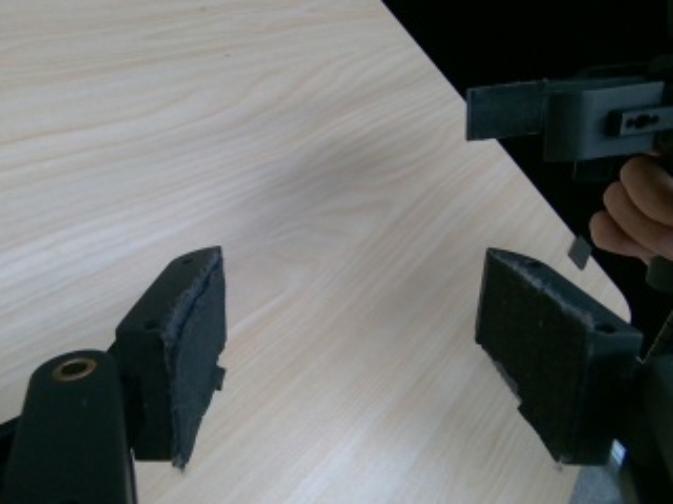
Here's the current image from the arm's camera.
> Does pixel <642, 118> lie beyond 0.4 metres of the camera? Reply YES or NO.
NO
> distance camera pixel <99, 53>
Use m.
It's roughly 0.272 metres from the lens.
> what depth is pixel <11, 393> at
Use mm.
Its depth is about 176 millimetres.
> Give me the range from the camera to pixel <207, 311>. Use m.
Pixel <207, 311> sits about 0.083 metres away.
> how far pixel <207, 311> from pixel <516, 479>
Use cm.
I get 28.7 centimetres.
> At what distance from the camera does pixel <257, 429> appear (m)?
Around 0.222 metres.
